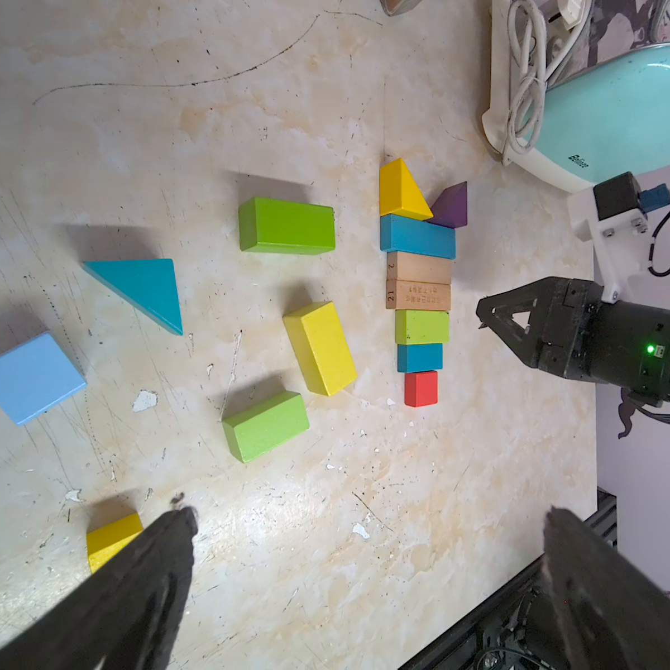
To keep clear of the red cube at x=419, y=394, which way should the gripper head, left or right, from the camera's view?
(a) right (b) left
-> b
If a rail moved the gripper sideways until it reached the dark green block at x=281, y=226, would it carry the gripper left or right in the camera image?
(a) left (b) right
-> a
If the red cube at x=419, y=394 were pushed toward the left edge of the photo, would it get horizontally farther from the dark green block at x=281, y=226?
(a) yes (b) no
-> b
